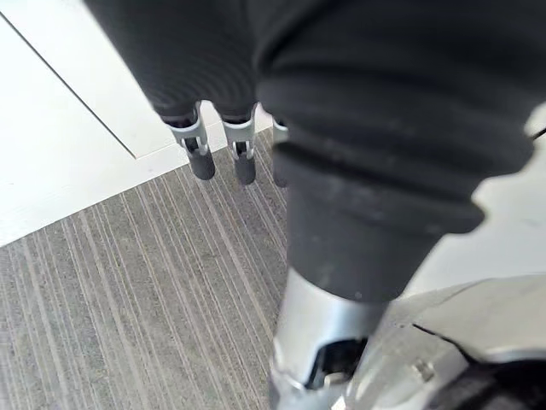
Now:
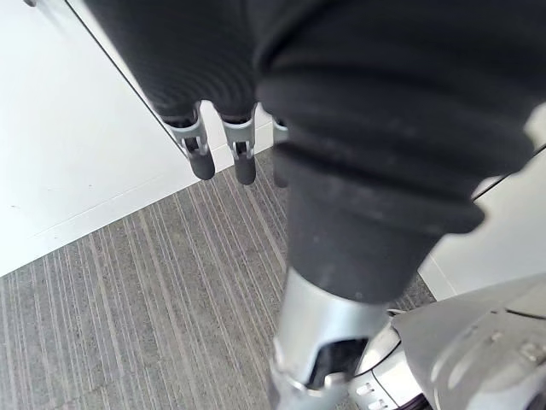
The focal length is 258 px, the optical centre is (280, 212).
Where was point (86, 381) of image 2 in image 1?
[25, 401]
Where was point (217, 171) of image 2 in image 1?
[171, 169]
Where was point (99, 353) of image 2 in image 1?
[38, 370]
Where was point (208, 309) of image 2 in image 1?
[160, 319]
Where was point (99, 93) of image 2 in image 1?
[19, 85]
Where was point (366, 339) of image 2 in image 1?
on the gripper
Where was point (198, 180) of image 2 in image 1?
[149, 179]
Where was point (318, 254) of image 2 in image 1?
on the gripper
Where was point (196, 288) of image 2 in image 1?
[147, 297]
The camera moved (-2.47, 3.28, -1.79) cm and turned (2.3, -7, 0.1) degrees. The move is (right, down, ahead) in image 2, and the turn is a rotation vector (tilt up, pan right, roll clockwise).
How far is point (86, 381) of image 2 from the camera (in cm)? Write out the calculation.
In image 1: (25, 401)
Lens distortion: too large to triangulate
Estimated depth ≈ 63.6 cm
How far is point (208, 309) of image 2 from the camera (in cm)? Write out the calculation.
In image 1: (160, 319)
Lens distortion: small
With the camera's turn undone = (160, 319) rotated by (-2.3, 7, -0.1) degrees = (195, 326)
Shift in y = 326 - 309 = 17 px
Pixels from centre = 326 - 212 = 114 px
Depth = (focal length · move down - pixels from centre · move ahead) / shift = (258 · 3.28 - 114 · (-1.79)) / 17 = (846.24 - (-204.06)) / 17 = 1050.3 / 17 = 61.8 cm
